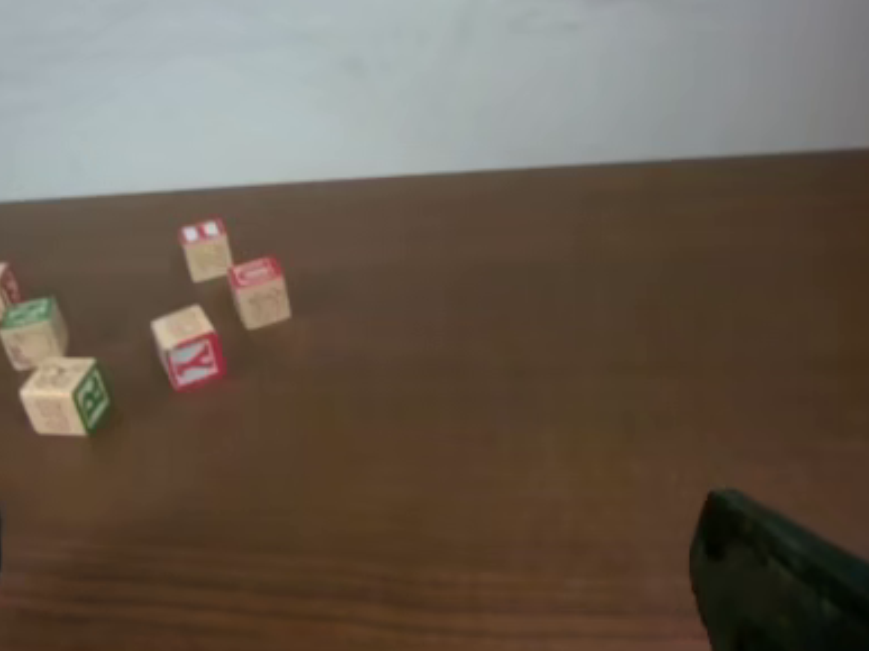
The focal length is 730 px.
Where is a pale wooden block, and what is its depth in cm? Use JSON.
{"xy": [200, 236], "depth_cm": 50.7}
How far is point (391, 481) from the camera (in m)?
0.331
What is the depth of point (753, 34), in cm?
54.0
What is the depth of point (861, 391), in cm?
34.3
